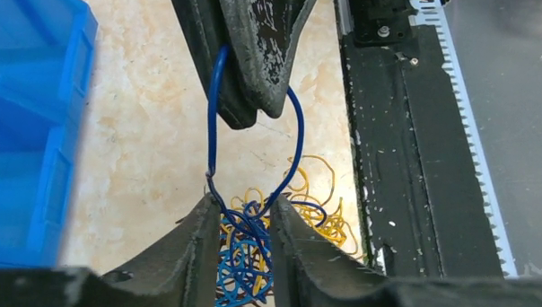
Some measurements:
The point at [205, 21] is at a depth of 0.083 meters.
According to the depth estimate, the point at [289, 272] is 0.090 meters from the camera.
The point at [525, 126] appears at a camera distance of 0.433 meters.
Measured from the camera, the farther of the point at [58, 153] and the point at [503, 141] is the point at [503, 141].
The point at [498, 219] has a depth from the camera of 0.389 meters.
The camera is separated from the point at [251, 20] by 0.081 meters.
